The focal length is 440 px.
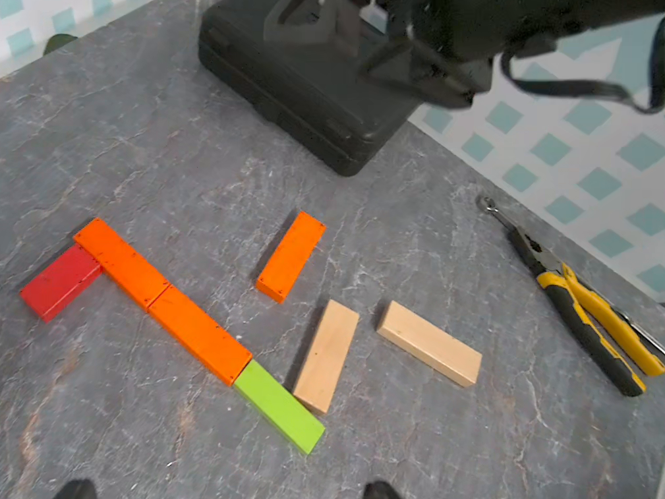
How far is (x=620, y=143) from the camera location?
0.534m

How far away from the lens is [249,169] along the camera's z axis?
461 millimetres

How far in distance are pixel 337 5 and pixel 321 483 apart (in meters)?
0.300

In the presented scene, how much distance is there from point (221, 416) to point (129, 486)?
0.080m

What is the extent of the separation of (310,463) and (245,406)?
63 millimetres

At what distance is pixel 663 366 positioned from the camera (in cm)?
49.9

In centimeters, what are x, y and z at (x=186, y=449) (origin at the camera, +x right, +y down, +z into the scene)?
(-10.9, 14.0, 31.0)

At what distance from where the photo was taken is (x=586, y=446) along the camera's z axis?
1.449 ft

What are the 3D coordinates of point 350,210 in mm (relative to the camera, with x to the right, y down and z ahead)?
(14, -38, 481)

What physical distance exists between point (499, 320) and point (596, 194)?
8.00 inches

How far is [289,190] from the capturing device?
46.5 centimetres

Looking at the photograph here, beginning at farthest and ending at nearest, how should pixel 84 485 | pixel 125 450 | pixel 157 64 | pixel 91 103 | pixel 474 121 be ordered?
pixel 474 121 → pixel 157 64 → pixel 91 103 → pixel 125 450 → pixel 84 485

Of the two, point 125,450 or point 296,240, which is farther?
point 296,240

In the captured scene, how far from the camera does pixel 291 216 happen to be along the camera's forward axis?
449mm

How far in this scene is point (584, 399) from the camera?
1.530ft

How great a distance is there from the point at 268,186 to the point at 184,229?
0.336 feet

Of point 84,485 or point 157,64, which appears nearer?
point 84,485

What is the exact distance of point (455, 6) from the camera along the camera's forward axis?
25.0 centimetres

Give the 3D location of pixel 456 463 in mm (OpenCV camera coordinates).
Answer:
(93, 161, 388)

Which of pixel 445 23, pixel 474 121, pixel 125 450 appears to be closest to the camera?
pixel 445 23

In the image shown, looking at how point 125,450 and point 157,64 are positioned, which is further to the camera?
point 157,64

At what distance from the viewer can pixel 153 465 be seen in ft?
0.971

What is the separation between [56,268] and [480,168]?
1.708ft
